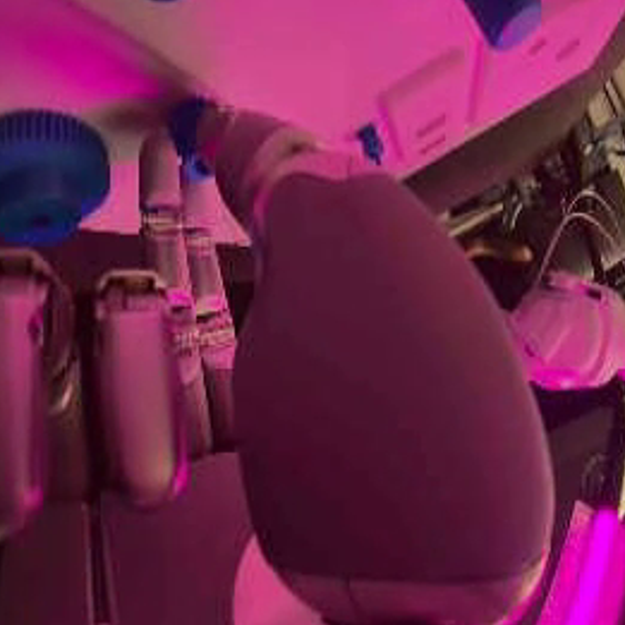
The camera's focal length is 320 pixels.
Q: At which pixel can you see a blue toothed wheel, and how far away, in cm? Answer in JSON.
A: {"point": [34, 173], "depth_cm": 8.1}
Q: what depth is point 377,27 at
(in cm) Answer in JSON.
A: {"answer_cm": 10.5}
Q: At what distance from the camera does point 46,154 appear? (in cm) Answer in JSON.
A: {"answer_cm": 8.1}
